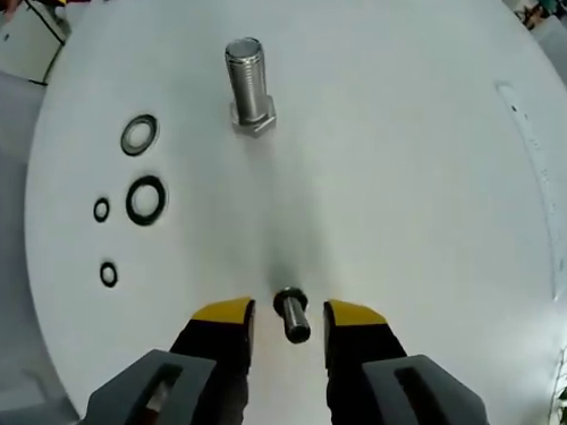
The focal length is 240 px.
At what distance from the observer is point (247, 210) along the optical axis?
14.7 centimetres

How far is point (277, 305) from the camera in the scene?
0.136 metres

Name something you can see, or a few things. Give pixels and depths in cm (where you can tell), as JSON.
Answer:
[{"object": "small upright bolt", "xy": [293, 314]}, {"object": "large steel bolt", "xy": [246, 86], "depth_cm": 11.2}]

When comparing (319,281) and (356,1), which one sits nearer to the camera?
(319,281)

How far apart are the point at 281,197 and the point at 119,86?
185mm

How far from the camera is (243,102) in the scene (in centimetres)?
12.8

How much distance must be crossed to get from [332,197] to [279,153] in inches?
1.76

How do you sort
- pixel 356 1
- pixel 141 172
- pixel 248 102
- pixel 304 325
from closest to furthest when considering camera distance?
pixel 304 325
pixel 248 102
pixel 141 172
pixel 356 1

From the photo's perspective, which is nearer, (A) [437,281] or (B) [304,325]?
(B) [304,325]

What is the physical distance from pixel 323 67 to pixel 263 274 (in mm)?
163

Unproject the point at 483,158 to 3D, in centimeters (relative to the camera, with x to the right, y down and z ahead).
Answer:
(18.3, -4.6, 15.9)

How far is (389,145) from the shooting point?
0.514ft

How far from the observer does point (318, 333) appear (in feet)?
0.443

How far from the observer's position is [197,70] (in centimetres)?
16.5

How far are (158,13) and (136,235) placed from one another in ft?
0.857

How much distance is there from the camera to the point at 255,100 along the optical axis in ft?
0.413

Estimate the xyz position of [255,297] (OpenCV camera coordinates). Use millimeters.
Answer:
(-16, 51, 138)

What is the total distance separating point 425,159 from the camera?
0.156 m
